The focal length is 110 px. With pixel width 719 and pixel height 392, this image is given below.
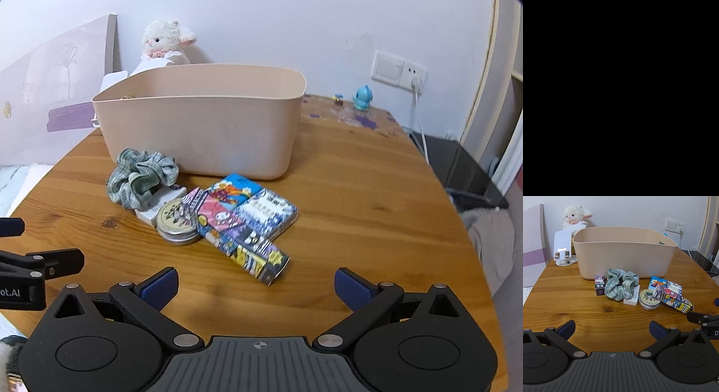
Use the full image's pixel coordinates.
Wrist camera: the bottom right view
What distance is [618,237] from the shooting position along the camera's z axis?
40.8cm

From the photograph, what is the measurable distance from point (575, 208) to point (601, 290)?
47.8cm

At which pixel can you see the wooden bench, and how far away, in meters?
[567,301], 0.254 meters

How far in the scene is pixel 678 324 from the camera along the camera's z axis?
230 mm

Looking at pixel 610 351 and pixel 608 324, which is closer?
pixel 610 351

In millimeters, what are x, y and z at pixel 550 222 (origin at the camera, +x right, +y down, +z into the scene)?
(-422, -443, 488)

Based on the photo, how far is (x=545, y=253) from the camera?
0.56 metres

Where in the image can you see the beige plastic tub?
[624, 252]

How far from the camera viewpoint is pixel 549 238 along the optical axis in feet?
1.83

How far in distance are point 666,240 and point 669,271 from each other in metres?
0.12

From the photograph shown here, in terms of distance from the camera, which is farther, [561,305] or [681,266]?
[681,266]

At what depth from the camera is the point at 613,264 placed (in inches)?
10.80

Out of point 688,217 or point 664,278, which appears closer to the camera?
point 664,278

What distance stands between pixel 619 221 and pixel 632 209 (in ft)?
0.39

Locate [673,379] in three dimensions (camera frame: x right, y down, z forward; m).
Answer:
(0.026, 0.040, 0.038)

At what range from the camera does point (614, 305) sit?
25.8 cm

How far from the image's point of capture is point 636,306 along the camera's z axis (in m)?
0.26

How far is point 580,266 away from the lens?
0.28 meters

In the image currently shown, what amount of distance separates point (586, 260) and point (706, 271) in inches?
27.10
